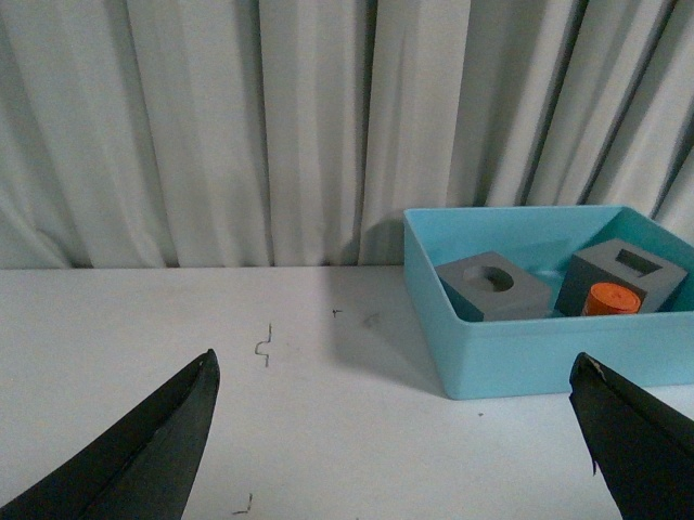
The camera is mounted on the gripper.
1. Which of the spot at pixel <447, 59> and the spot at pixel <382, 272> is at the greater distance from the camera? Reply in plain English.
the spot at pixel <382, 272>
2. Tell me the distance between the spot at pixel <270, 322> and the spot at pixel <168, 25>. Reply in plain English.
33.4 centimeters
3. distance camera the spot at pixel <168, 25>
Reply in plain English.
It's about 43.5 centimeters away.
